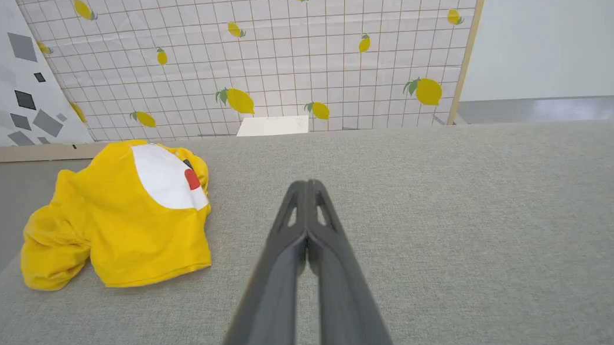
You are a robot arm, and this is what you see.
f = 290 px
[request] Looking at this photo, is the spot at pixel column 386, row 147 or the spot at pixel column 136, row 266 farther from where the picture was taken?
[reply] The spot at pixel column 386, row 147.
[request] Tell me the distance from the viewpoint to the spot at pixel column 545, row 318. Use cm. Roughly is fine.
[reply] 19 cm.
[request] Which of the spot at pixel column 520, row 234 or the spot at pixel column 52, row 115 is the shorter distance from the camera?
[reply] The spot at pixel column 520, row 234.
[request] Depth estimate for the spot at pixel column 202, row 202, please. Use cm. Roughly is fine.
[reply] 27 cm.
